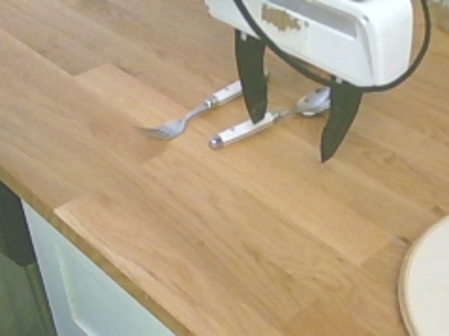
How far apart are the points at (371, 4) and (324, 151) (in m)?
0.160
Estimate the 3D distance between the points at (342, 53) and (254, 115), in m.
0.148
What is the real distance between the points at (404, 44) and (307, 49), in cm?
8.2
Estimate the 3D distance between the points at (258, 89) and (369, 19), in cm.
17.4
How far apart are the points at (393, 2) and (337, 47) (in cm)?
5.8
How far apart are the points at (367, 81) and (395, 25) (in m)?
0.049
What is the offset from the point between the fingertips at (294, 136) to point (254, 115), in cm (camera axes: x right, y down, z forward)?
-3.7, -2.0, 1.0
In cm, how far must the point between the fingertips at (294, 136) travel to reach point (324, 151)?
4.7
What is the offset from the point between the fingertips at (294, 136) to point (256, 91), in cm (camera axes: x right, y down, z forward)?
-3.5, -4.1, -0.7
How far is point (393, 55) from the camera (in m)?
0.554
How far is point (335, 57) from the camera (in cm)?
58.0
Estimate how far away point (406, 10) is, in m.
0.549
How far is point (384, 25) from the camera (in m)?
0.534
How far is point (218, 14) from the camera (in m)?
0.655
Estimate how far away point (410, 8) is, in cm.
55.3
